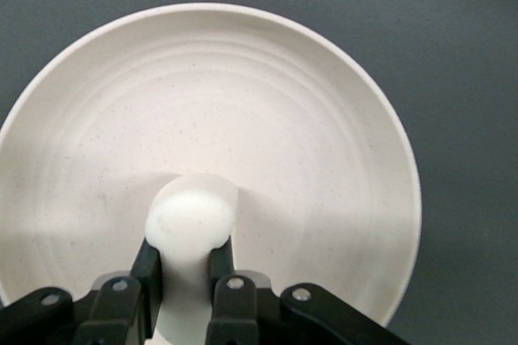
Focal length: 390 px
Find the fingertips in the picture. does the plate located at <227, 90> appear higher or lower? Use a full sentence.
The plate located at <227, 90> is higher in the picture.

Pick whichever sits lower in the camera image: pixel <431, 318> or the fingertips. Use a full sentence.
In the camera image, pixel <431, 318> appears lower than the fingertips.

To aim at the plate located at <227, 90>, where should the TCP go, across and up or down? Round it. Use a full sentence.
The lateral and vertical move bringing the gripper in line with the plate located at <227, 90> is 0.02 meters to the right and 0.08 meters up.

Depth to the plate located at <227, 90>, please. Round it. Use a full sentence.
The scene depth at the plate located at <227, 90> is 0.19 meters.

